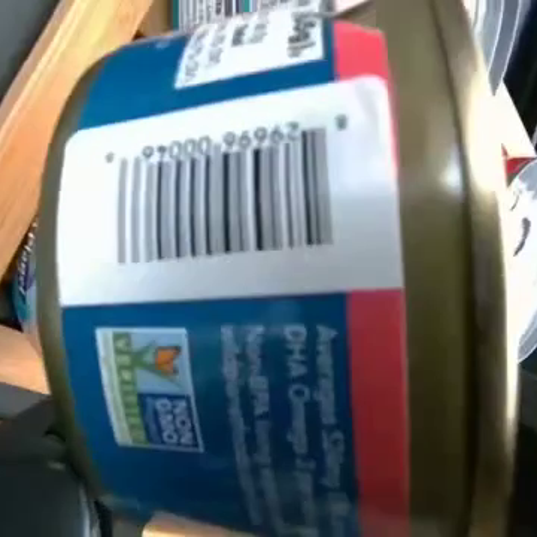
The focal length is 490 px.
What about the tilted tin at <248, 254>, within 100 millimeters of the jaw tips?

Yes.

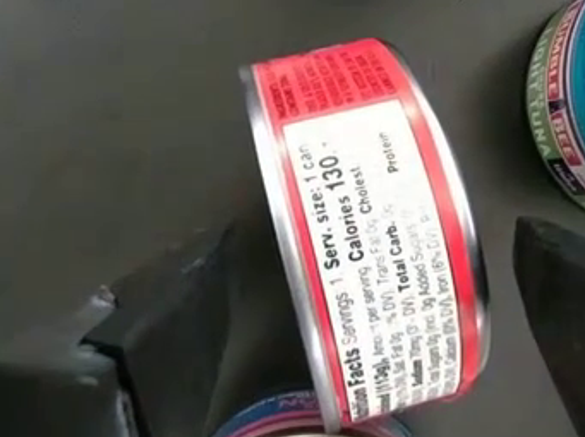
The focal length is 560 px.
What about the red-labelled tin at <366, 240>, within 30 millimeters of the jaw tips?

Yes.

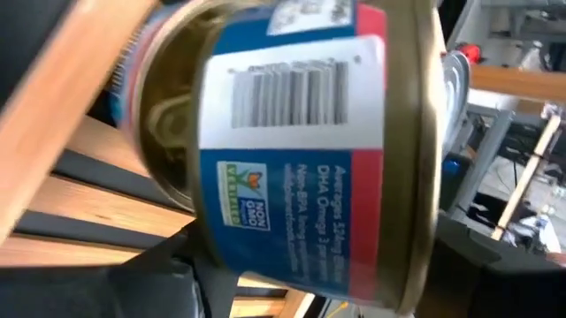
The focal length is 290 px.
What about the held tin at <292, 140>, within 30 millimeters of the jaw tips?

No.

